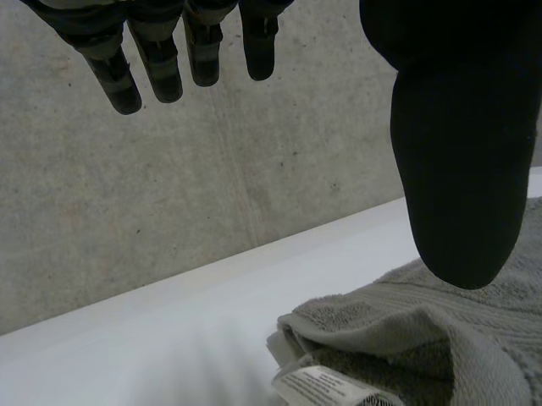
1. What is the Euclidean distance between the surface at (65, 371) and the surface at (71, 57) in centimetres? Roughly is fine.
50
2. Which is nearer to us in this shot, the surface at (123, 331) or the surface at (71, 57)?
surface at (123, 331)
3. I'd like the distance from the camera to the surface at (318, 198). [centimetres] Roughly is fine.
74
